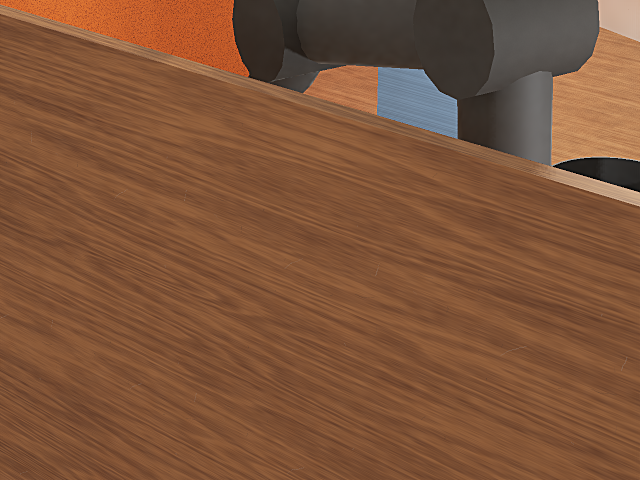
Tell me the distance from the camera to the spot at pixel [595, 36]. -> Around 0.94m.
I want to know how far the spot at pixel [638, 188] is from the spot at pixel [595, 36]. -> Around 0.80m.
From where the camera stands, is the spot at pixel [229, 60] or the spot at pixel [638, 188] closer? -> The spot at pixel [638, 188].
